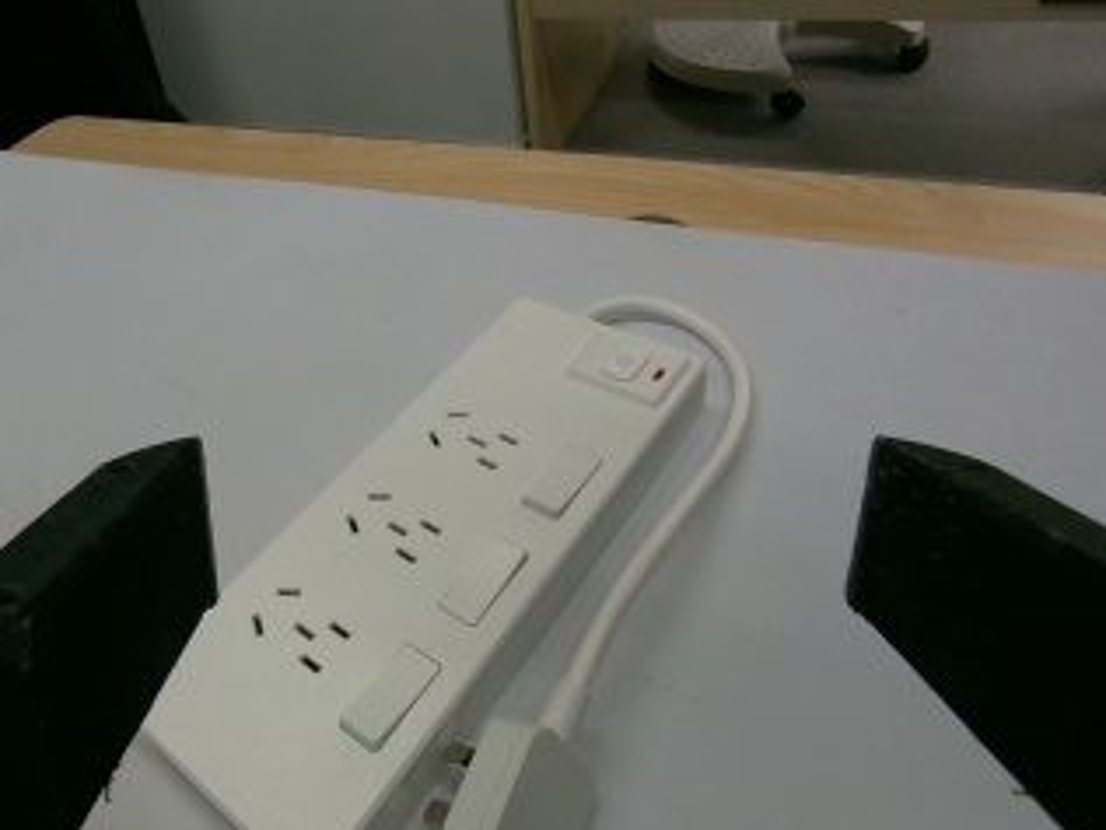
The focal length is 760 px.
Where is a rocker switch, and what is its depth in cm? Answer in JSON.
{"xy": [393, 695], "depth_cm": 20.9}
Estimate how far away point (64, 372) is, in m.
0.373
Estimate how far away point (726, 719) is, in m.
0.216
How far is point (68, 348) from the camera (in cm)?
38.7
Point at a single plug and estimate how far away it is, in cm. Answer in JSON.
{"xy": [516, 789], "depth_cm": 17.8}
